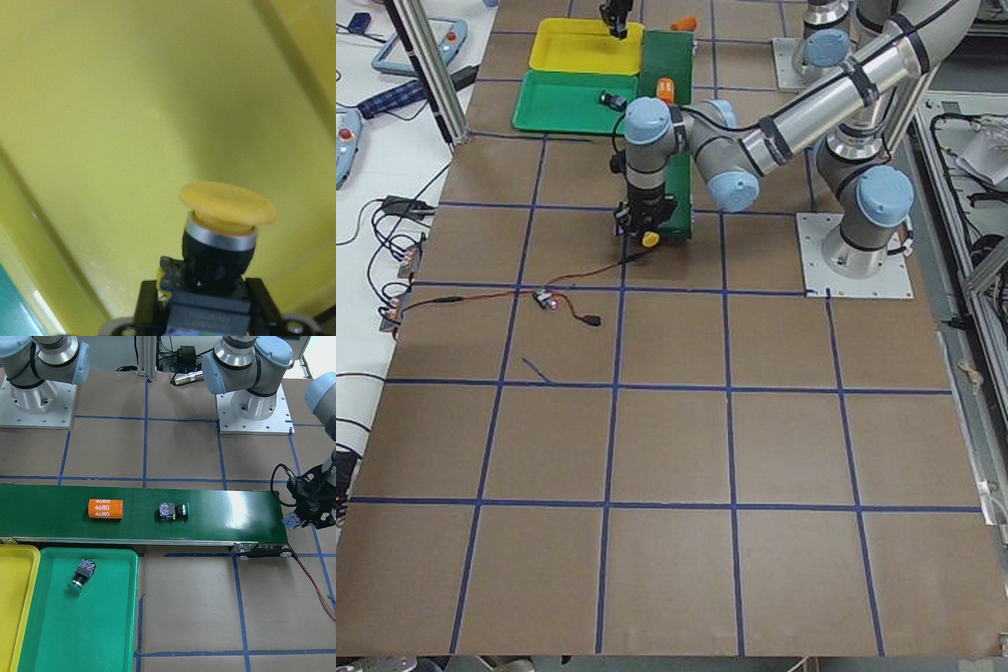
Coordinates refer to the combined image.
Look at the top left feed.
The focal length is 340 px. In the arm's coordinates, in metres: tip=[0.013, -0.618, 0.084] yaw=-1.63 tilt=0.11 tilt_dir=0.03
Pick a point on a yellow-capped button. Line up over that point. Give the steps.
Yellow-capped button: pixel (226, 211)
Where the gripper would land: (200, 299)
Gap right in the image ≈ 0.008 m
Gap up in the image ≈ 0.044 m
Image right, in the arm's axes = (cos(yaw), sin(yaw)) = (cos(-1.63), sin(-1.63)) = (-0.059, -0.998)
Image up, in the arm's axes = (-sin(yaw), cos(yaw)) = (0.998, -0.059)
Move = gap right · image right + gap up · image up = 0.008 · (-0.059, -0.998) + 0.044 · (0.998, -0.059) = (0.043, -0.011) m
Target = tip + move = (0.013, -0.618) + (0.043, -0.011) = (0.056, -0.629) m
Length of the move = √(0.043² + (-0.011)²) = 0.044 m
Already lined up (within 0.02 m)? 0.044 ≥ 0.02, so no
